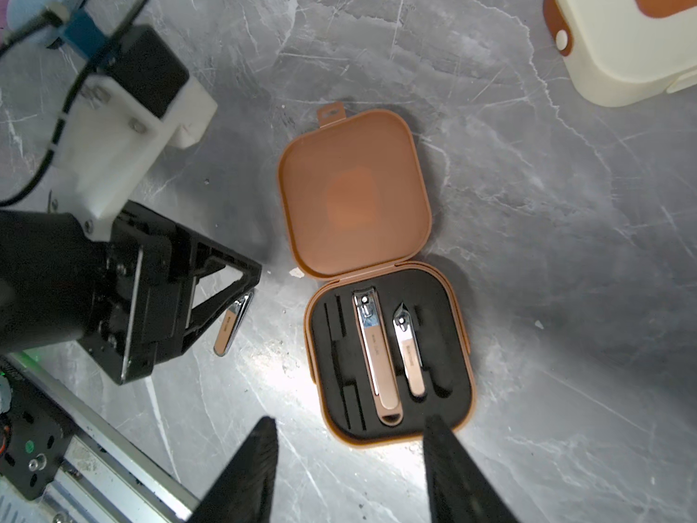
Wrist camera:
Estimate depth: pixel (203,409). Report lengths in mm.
259

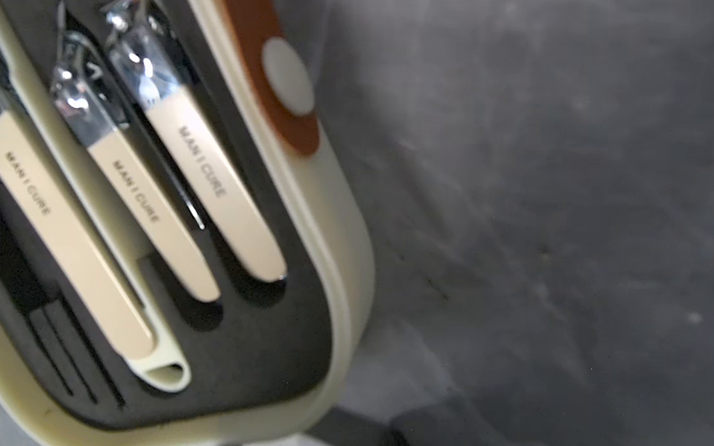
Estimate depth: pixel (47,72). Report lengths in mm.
70

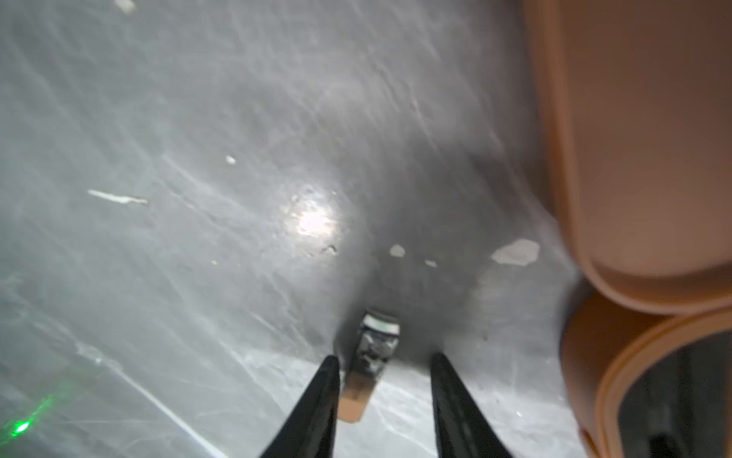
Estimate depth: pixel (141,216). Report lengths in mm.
83

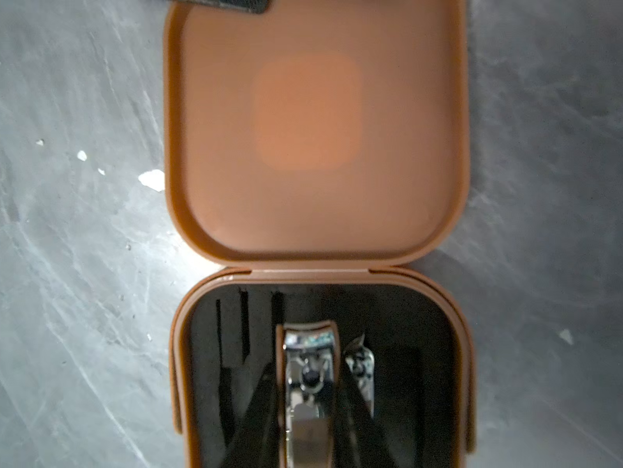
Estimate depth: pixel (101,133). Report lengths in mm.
108

